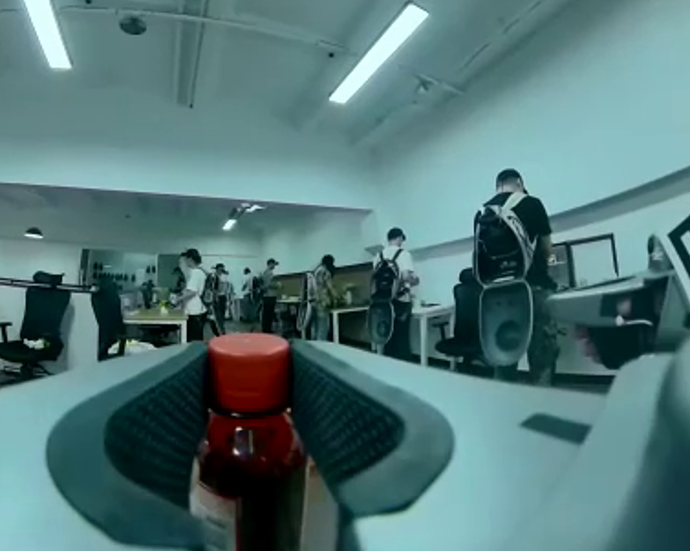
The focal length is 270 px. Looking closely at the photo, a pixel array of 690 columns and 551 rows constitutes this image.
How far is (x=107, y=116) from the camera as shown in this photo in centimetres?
199.5

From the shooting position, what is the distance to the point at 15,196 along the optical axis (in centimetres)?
236.2

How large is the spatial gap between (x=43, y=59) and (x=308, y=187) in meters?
3.724

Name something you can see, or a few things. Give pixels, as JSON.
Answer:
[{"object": "red cap", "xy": [249, 374]}]

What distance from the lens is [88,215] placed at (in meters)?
3.365

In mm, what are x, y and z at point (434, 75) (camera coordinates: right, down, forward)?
(1232, -2258, 2856)

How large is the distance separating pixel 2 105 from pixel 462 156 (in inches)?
220.78

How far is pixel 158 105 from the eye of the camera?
7.697 feet

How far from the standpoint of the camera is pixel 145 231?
13.276ft

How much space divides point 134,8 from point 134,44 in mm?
472

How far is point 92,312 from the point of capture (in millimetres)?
1982

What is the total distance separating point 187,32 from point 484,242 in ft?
9.733

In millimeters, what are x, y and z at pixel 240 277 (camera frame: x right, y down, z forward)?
(-2059, 90, 5332)

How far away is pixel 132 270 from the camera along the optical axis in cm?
406.5

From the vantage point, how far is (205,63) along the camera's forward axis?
201.9 cm

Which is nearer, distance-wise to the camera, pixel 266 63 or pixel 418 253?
pixel 266 63

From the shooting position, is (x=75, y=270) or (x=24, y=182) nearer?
(x=24, y=182)
